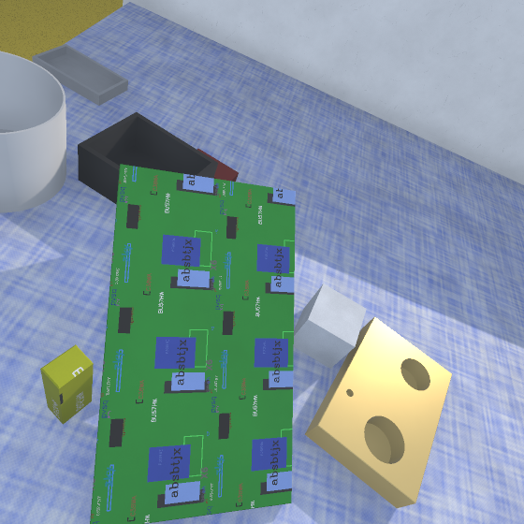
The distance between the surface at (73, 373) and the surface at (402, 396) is 26.4 cm.
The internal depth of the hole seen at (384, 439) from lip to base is 2.0 cm.
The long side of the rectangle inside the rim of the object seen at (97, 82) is 8.6 cm.
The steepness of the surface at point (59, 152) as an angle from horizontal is 89 degrees.
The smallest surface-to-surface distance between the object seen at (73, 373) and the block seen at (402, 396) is 16.6 cm.
